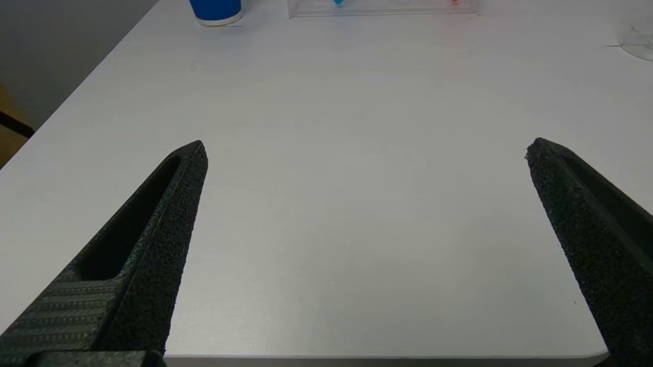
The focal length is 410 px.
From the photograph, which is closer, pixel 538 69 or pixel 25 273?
pixel 25 273

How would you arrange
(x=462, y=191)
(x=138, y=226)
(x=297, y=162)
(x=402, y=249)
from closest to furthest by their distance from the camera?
(x=138, y=226), (x=402, y=249), (x=462, y=191), (x=297, y=162)

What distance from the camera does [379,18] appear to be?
48.9 centimetres

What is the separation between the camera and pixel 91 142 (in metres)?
0.349

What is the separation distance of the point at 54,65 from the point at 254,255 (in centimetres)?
85.4

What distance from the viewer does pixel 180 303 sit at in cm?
23.6

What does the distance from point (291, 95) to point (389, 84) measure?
0.093 metres

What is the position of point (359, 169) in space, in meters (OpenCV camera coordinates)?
(0.025, -0.011, 0.304)

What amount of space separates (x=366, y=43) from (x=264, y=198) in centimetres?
24.4

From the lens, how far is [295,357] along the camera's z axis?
0.211 m

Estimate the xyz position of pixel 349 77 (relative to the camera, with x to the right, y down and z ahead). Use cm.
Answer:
(2.3, -10.4, 39.5)

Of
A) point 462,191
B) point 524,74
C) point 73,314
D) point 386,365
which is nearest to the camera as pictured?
point 73,314

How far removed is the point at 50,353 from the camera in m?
0.063

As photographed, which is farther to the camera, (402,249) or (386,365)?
(402,249)

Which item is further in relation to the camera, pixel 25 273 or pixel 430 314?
pixel 25 273

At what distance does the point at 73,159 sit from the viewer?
335mm

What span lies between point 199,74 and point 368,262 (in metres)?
0.279

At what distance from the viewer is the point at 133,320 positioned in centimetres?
7.6

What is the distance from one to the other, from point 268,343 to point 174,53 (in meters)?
0.357

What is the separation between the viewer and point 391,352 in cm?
20.9

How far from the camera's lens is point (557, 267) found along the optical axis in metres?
0.235

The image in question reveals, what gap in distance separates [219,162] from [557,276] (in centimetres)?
24.3

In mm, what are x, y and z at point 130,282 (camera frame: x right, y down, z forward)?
(-35, 18, 76)
